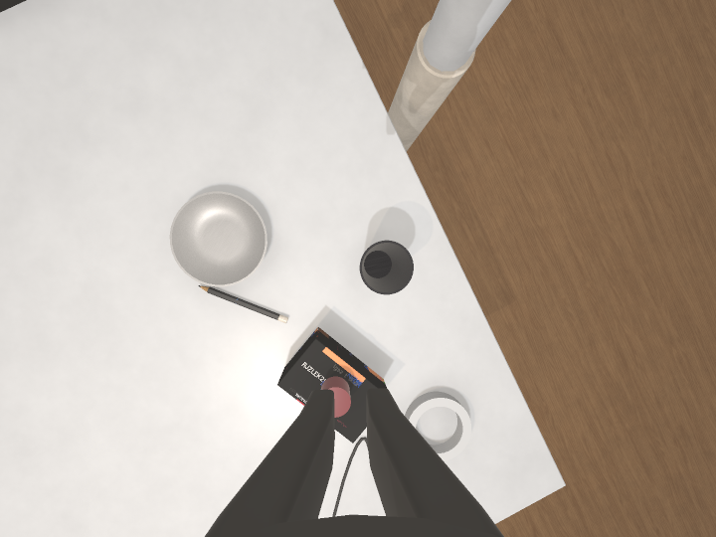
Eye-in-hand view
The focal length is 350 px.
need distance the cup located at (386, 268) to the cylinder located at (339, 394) 20.2 cm
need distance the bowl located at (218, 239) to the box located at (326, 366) 25.0 cm
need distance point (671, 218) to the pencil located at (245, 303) 167.4 cm
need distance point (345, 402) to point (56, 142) 55.4 cm
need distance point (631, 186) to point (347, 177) 137.9 cm
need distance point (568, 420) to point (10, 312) 171.4 cm
